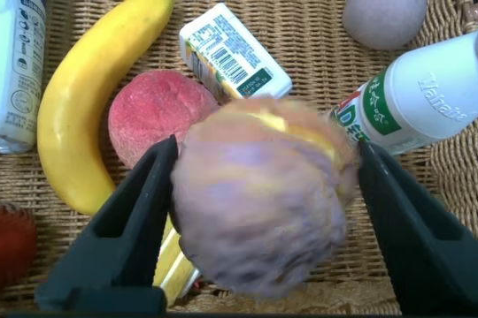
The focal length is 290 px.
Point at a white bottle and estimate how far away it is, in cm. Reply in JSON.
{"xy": [447, 79], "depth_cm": 12.9}
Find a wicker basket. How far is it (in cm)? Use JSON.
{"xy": [467, 170], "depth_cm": 22.4}
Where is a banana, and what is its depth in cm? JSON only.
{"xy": [101, 57], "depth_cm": 19.4}
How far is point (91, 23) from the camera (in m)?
0.237
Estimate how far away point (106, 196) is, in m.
0.184
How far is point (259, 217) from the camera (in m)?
0.078
